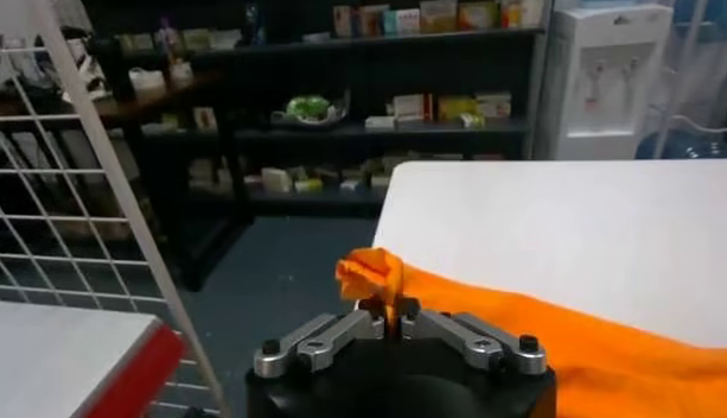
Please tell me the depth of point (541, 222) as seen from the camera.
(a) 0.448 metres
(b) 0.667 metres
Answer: a
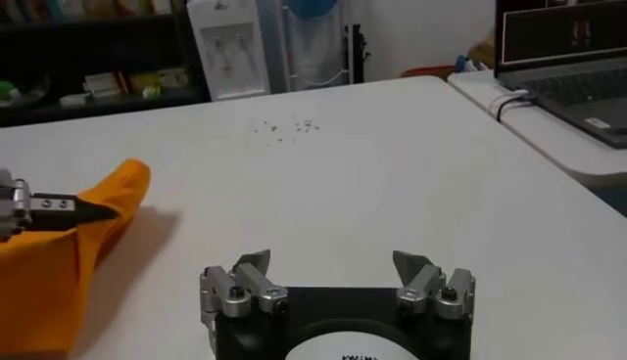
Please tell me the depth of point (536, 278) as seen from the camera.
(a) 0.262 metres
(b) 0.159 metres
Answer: a
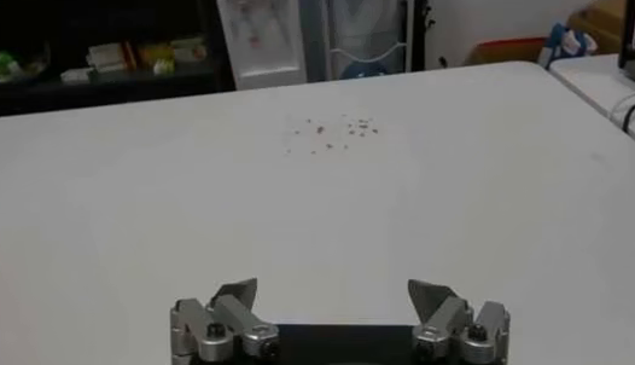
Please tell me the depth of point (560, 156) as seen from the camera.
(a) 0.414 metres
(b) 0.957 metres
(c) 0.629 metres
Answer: a
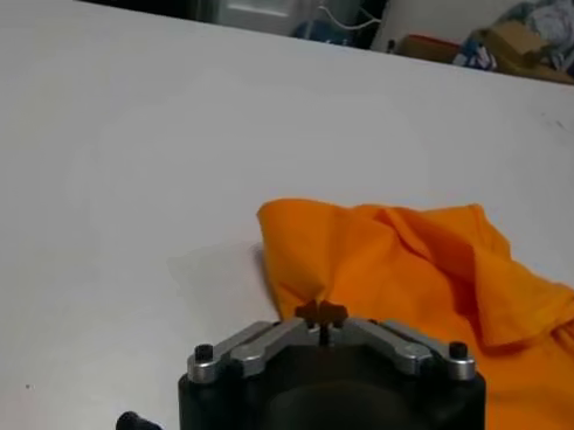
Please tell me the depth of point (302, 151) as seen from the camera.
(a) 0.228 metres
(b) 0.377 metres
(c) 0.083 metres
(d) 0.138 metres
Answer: b
